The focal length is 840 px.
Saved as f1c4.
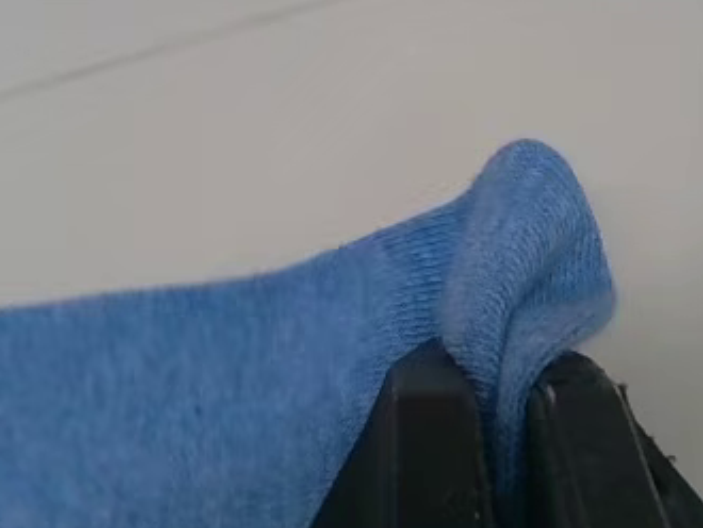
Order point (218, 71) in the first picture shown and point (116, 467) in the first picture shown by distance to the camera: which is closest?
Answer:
point (116, 467) in the first picture shown
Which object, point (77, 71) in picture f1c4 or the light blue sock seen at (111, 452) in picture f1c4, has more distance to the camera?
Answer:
Looks like point (77, 71) in picture f1c4.
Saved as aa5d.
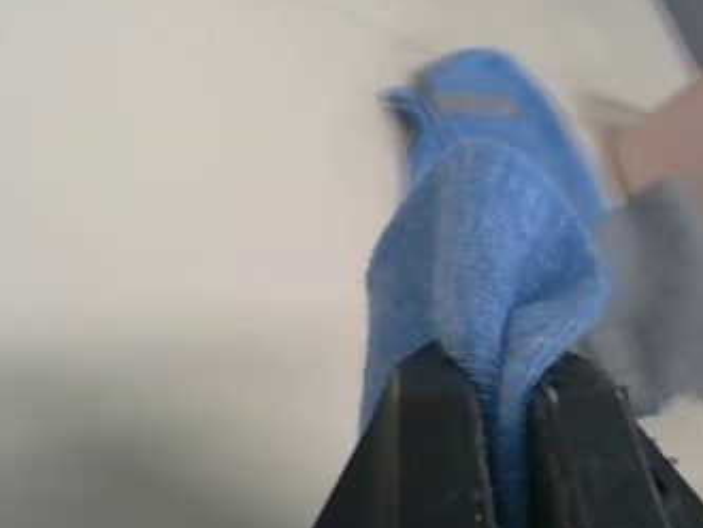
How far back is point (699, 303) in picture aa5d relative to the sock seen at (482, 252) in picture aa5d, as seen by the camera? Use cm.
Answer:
Approximately 26.1 cm.
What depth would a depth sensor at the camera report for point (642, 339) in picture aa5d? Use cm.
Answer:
33.5 cm from the camera.
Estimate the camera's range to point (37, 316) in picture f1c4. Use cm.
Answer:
That's 11.5 cm.
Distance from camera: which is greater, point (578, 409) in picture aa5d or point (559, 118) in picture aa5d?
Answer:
Point (559, 118) in picture aa5d is farther.
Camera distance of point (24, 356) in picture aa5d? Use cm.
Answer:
Its depth is about 16.5 cm.
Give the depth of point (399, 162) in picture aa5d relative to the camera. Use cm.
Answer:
29.7 cm.
